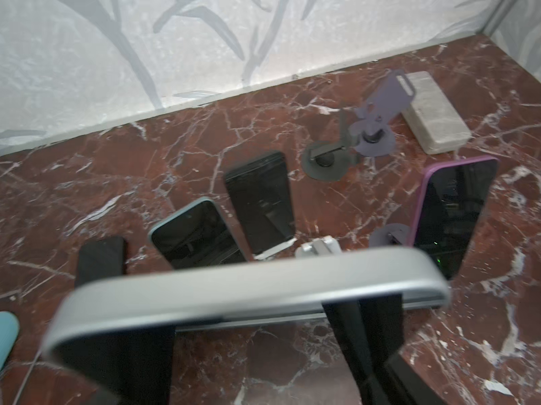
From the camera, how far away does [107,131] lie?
467mm

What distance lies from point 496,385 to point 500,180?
11.22 inches

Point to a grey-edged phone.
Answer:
(246, 284)

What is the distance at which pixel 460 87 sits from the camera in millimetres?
472

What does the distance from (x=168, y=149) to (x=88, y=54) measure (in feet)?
0.65

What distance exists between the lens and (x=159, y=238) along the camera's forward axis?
0.22 metres

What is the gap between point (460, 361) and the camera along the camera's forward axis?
0.917ft

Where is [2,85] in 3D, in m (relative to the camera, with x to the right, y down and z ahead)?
(-0.475, -0.194, 0.395)

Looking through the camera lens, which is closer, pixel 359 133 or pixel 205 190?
pixel 205 190

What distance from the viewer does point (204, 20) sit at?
0.41 m

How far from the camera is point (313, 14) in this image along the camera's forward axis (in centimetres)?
44.9

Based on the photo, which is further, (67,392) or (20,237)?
(20,237)

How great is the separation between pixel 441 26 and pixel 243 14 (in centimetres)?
48.4

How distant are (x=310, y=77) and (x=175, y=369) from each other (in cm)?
54.9

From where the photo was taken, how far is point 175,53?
0.43 m

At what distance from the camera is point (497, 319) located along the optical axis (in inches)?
11.68

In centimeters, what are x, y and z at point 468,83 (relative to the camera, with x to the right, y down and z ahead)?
(41.2, -23.3, 47.5)

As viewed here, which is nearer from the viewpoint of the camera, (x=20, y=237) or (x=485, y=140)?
(x=20, y=237)
